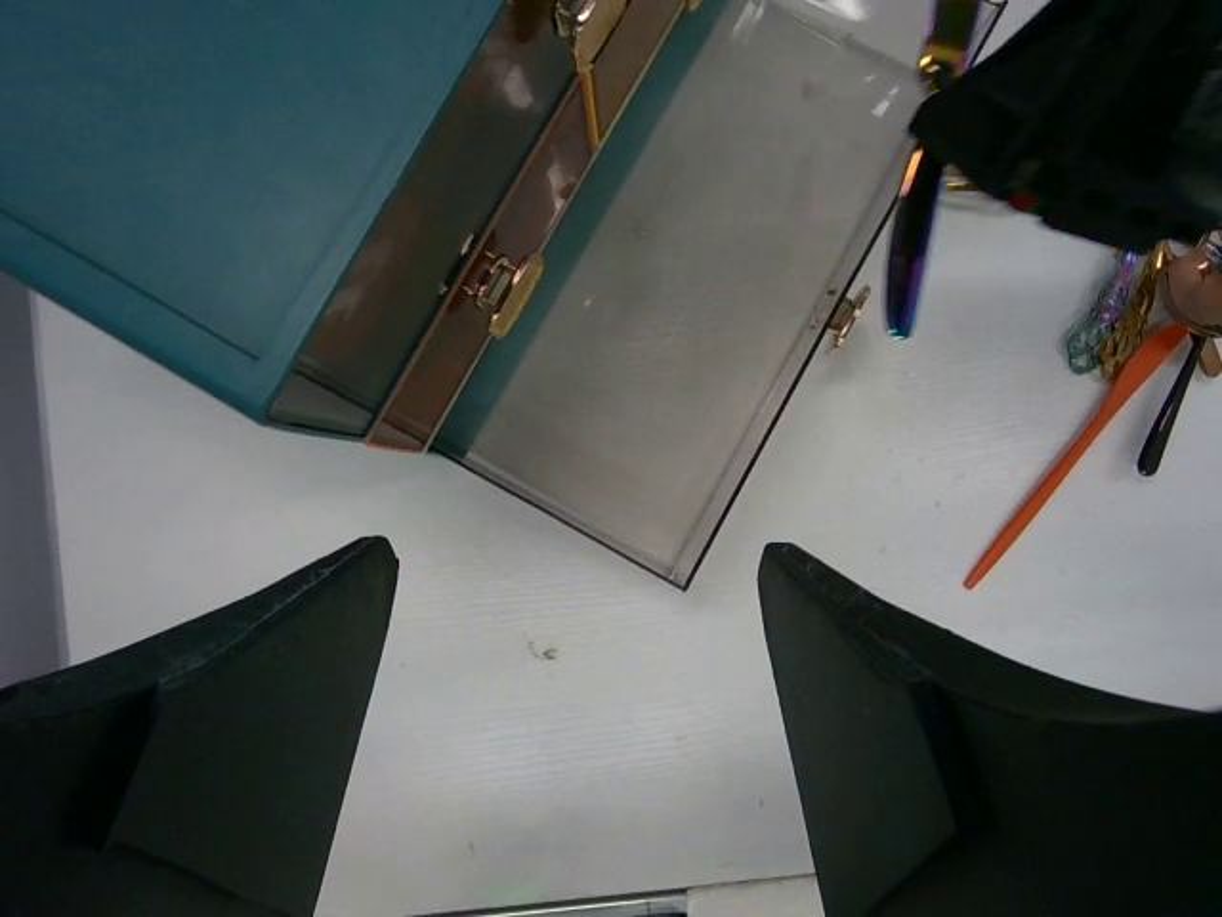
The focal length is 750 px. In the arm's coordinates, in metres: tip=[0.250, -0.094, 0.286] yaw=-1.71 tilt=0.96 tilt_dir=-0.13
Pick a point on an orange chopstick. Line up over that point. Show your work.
Orange chopstick: at (1159, 344)
Going straight down, the gripper lands at: (607, 539)
Gap right in the picture: about 0.306 m
Gap up in the picture: about 0.108 m
Picture right, in the arm's axes = (cos(yaw), sin(yaw)) = (cos(-1.71), sin(-1.71)) = (-0.139, -0.990)
Picture up, in the arm's axes = (-sin(yaw), cos(yaw)) = (0.990, -0.139)
Move = gap right * picture right + gap up * picture up = 0.306 * (-0.139, -0.990) + 0.108 * (0.990, -0.139) = (0.064, -0.318) m
New position = tip + move = (0.250, -0.094) + (0.064, -0.318) = (0.314, -0.412) m
Distance to move = sqrt(0.064^2 + (-0.318)^2) = 0.324 m
Lined up before the move (within 0.02 m)? 0.324 >= 0.02, so no
